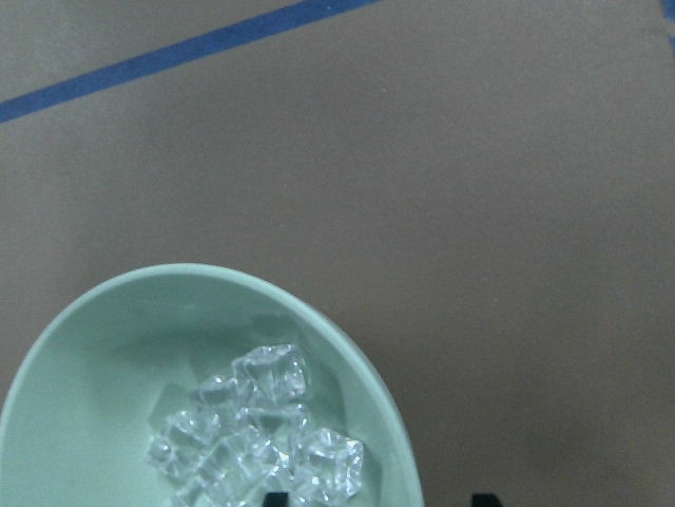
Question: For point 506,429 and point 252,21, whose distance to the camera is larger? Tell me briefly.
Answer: For point 506,429 versus point 252,21, the deeper object is point 252,21.

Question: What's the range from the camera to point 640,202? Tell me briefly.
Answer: The range from the camera to point 640,202 is 15.7 centimeters.

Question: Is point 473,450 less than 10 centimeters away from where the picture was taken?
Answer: no

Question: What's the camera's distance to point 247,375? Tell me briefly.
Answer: The camera depth at point 247,375 is 18.0 centimeters.

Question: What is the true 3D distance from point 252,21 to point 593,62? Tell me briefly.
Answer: As the crow flies, point 252,21 to point 593,62 is 13.0 centimeters.

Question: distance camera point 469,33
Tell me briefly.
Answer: Judging by eye, point 469,33 is 17.5 centimeters from the camera.

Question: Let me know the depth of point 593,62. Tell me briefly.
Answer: Judging by eye, point 593,62 is 16.3 centimeters from the camera.

